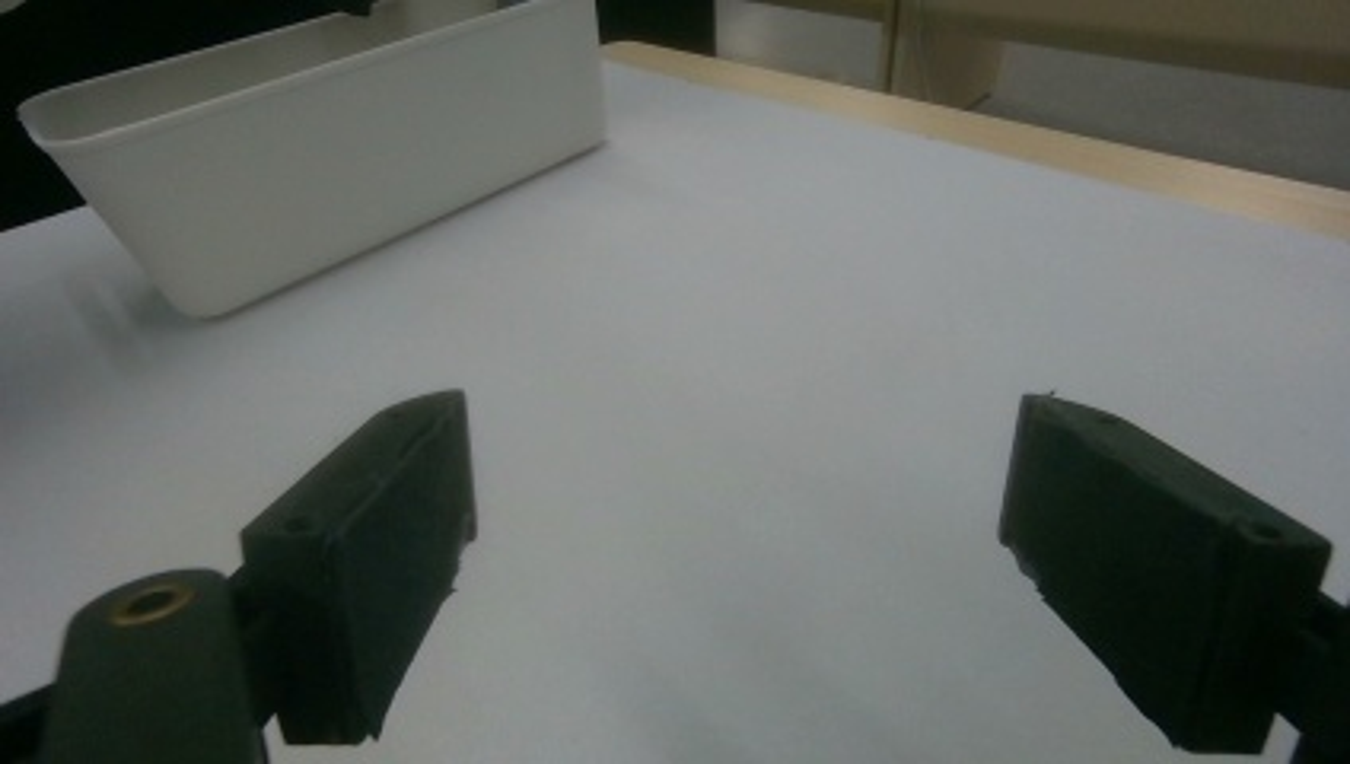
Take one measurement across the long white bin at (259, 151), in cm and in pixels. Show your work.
Real span ≈ 25.7 cm
Opposite edges: (96, 213), (597, 78)
Span in pixels = √((597 - 96)² + (213 - 78)²) = 519 px
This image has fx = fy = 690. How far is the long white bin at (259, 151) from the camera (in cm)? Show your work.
Distance from the camera = focal length × real span / span in pixels = 690 × 25.7 / 519 = 34.2 cm
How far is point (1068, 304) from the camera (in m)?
0.29
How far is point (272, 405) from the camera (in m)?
0.29
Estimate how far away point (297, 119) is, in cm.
31.8
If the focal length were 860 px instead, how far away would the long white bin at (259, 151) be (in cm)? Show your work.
Distance from the camera = focal length × real span / span in pixels = 860 × 25.7 / 519 = 42.6 cm
